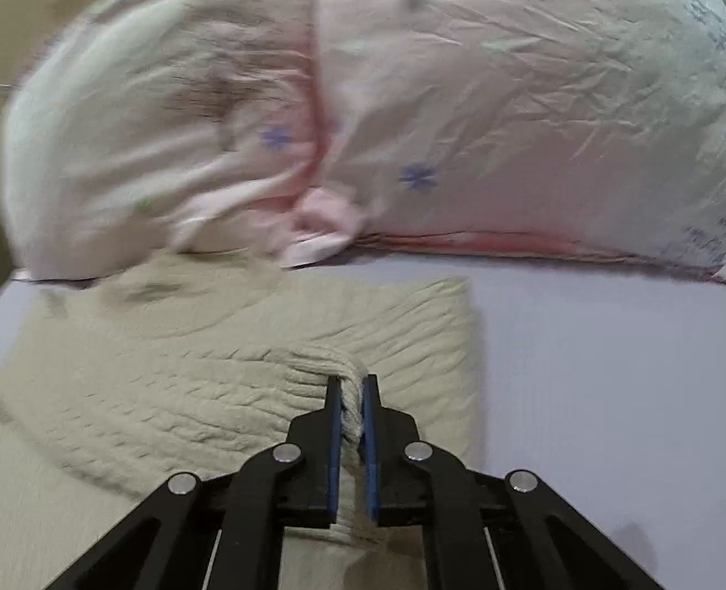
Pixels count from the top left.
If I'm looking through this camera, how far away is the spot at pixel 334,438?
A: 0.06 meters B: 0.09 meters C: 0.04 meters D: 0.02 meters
B
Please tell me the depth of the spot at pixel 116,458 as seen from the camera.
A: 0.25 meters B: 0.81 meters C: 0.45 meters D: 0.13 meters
D
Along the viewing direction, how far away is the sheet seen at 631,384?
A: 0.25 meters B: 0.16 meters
B
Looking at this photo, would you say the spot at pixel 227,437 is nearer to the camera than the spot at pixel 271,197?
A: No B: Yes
B
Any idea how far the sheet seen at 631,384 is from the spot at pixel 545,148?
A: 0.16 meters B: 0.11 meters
A
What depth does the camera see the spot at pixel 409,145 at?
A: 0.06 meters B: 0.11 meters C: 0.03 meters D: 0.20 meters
D
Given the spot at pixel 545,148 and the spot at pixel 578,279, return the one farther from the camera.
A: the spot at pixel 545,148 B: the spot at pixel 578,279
B
